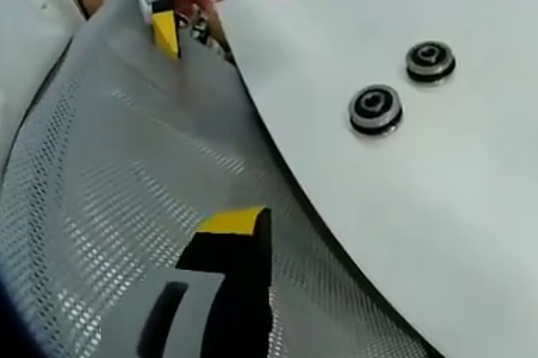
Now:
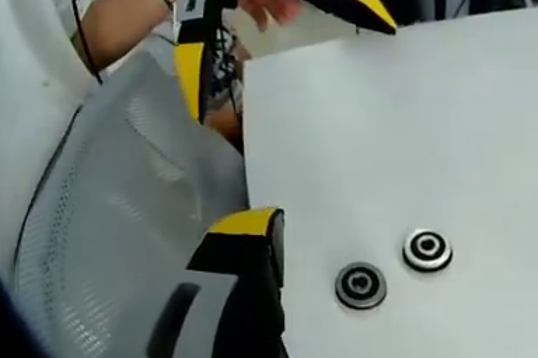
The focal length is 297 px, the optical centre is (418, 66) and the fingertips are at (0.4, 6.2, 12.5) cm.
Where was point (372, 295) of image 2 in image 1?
[386, 111]
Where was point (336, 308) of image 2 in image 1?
[356, 140]
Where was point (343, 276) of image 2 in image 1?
[356, 100]
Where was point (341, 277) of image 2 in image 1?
[353, 102]
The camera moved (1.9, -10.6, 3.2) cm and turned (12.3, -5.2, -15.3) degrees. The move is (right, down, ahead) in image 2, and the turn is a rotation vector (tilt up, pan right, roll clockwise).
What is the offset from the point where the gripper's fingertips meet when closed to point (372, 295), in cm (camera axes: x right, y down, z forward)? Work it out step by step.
In image 1: (386, 111)
Lens distortion: too large to triangulate
Depth ~ 18.1 cm
Right of the camera ~ -3.6 cm
Down from the camera ~ 18.1 cm
Offset = (right, down, depth) - fingertips = (-3.6, 18.1, 18.1) - (0.4, 6.2, 12.5) = (-4.0, 11.9, 5.6) cm
Between the fingers? no
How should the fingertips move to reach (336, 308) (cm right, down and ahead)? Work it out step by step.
In image 1: (356, 140)
Lens distortion: too large to triangulate
Depth ~ 17.9 cm
Right of the camera ~ -6.8 cm
Down from the camera ~ 20.2 cm
Offset = (right, down, depth) - fingertips = (-6.8, 20.2, 17.9) - (0.4, 6.2, 12.5) = (-7.2, 14.0, 5.4) cm
Between the fingers? no
